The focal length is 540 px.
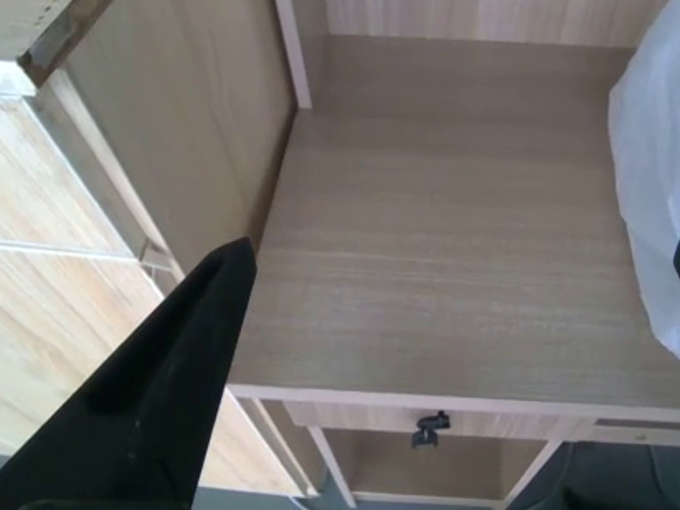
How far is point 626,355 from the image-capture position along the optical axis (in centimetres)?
41.5

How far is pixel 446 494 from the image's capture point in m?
0.904

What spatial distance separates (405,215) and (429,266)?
0.062 m

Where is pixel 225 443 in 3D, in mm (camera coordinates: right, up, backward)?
(-147, -243, -723)

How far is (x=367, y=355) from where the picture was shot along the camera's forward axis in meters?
0.436

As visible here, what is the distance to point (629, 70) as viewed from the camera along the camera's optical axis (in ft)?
1.643

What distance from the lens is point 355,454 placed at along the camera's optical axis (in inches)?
36.74

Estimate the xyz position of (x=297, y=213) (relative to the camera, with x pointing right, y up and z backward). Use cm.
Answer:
(-3.9, 3.8, -52.9)

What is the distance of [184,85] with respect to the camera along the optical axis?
0.392m

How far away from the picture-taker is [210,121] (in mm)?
437

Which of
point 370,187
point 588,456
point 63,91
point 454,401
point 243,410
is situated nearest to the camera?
point 63,91

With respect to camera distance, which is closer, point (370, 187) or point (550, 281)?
point (550, 281)

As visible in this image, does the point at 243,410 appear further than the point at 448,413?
Yes

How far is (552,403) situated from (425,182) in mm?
245

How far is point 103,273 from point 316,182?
22.2 cm

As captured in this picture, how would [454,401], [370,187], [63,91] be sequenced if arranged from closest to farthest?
1. [63,91]
2. [454,401]
3. [370,187]

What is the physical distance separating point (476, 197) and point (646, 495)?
31.66 inches

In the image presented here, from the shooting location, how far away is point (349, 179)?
1.811ft

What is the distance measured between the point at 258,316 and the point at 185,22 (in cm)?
22.3

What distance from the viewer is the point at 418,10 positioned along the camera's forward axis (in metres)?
0.652

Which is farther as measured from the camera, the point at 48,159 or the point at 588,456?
the point at 588,456

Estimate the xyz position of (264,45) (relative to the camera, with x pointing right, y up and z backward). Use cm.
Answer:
(-6.8, 19.1, -52.5)

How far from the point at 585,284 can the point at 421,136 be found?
23.3 centimetres
